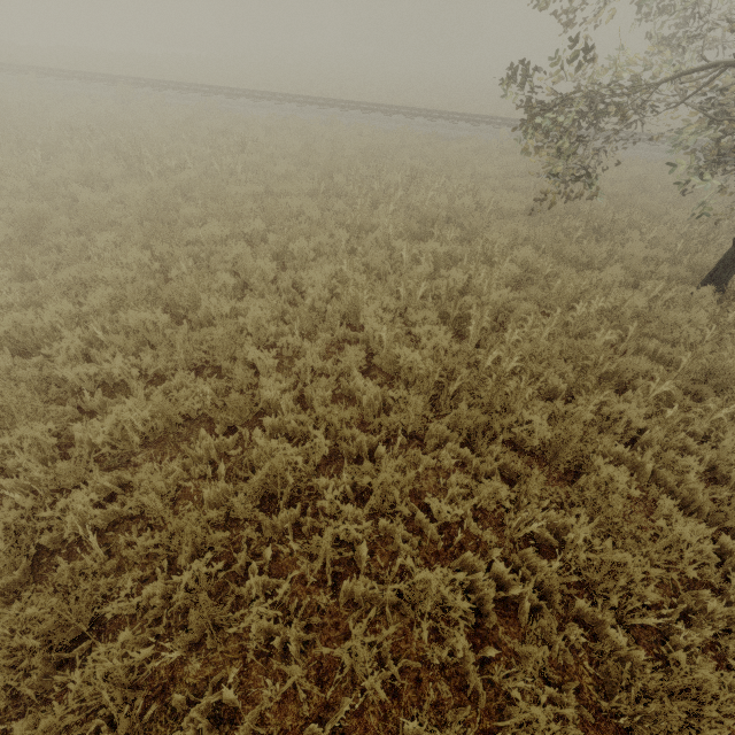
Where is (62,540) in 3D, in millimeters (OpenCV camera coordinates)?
(-3000, 1700, 3615)

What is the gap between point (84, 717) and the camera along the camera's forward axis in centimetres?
275

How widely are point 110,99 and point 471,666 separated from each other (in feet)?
77.2

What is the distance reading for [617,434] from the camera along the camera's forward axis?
5.17 metres

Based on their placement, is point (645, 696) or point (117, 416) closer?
point (645, 696)

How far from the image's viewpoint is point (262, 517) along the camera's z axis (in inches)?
141

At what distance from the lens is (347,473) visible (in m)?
4.00

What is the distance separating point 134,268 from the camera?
6.45m

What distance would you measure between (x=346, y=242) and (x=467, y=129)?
538 inches

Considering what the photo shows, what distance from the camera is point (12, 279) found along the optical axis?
639cm

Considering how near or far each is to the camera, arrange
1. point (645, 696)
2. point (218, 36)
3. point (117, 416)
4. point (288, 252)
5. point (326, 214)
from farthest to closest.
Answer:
point (218, 36) → point (326, 214) → point (288, 252) → point (117, 416) → point (645, 696)

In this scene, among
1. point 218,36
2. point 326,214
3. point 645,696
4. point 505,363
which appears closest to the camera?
point 645,696

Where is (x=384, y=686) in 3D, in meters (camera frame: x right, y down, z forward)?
(0.14, 2.61, 3.01)

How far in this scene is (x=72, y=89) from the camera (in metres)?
17.7

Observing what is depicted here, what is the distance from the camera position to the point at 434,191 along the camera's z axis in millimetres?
11070

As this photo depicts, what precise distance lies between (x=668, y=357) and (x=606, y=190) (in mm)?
9324

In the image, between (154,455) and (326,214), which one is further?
(326,214)

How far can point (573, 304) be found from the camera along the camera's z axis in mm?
6953

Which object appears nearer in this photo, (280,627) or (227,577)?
(280,627)

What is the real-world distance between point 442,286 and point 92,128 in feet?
44.9

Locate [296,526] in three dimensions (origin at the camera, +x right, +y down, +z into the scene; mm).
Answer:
(-749, 1686, 3896)
